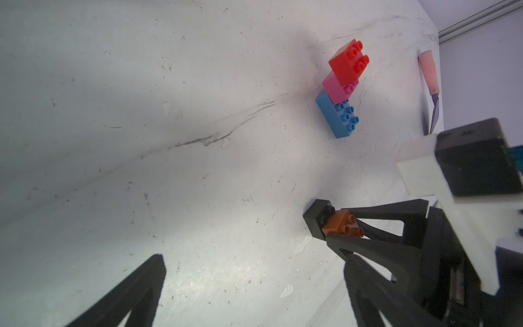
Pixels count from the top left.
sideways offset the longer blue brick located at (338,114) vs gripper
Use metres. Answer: 0.106 metres to the right
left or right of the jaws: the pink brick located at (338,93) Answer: right
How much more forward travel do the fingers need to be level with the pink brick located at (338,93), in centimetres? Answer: 16.6 centimetres
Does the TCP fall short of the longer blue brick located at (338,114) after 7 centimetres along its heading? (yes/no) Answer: yes
